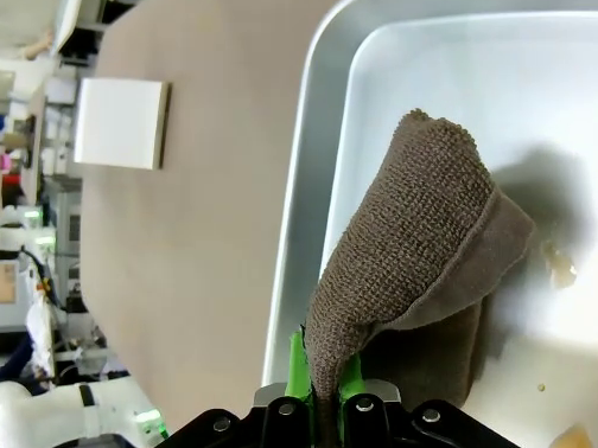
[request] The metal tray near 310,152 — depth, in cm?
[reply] Roughly 26.6 centimetres.
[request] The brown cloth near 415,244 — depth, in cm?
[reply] Roughly 10.8 centimetres.
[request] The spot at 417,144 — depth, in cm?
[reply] Roughly 11.5 centimetres.
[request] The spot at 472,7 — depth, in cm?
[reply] Roughly 19.2 centimetres.
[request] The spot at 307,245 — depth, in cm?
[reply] Roughly 27.3 centimetres.
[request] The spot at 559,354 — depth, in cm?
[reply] Roughly 16.8 centimetres.
